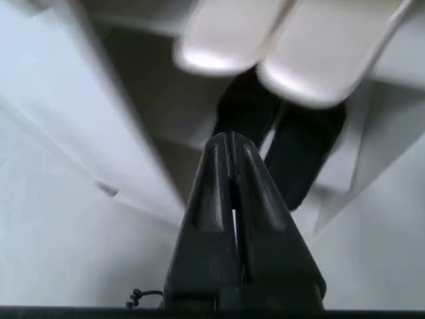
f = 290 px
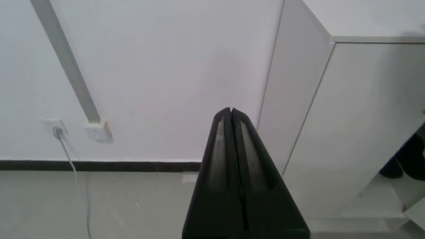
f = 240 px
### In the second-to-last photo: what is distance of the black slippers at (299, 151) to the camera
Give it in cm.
The camera is 47.8 centimeters from the black slippers at (299, 151).

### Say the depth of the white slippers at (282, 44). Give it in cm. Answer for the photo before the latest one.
I'd say 28.7 centimeters.

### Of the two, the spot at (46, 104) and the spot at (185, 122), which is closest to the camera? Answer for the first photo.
The spot at (46, 104) is nearer.

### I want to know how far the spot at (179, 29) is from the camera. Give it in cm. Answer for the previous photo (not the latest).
Its depth is about 33.2 centimeters.

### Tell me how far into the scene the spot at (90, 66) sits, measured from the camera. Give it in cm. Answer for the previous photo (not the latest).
Close to 26.6 centimeters.

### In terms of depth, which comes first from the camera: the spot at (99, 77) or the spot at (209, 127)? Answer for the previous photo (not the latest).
The spot at (99, 77) is nearer.

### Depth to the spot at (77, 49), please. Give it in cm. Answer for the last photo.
Depth: 73.3 centimeters.

